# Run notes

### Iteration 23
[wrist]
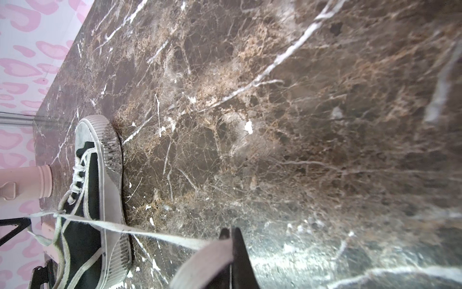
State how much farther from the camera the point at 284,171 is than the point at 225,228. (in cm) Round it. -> 4 centimeters.
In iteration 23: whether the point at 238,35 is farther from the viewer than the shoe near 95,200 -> No.
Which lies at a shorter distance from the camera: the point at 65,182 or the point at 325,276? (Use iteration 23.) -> The point at 325,276.

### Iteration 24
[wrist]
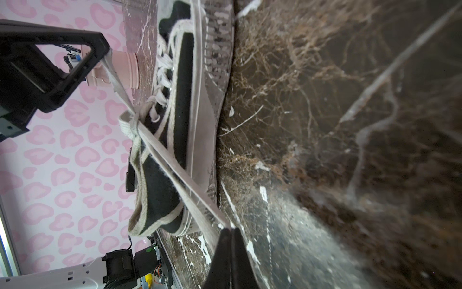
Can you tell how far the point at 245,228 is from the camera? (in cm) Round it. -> 15 centimeters.
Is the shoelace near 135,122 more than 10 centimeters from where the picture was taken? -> Yes.
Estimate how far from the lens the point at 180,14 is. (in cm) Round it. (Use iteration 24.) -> 11 centimeters.
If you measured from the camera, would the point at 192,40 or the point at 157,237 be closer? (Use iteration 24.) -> The point at 192,40.
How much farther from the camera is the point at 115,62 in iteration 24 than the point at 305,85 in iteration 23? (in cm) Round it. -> 29 centimeters.
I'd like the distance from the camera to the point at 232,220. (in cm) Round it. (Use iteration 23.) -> 16 centimeters.
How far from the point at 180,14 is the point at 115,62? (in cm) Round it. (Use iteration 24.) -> 41 centimeters.
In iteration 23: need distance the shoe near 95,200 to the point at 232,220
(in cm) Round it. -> 20 centimeters.
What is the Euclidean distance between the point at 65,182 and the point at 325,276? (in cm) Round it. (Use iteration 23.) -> 57 centimeters.
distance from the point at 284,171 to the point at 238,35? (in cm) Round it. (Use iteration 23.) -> 13 centimeters.
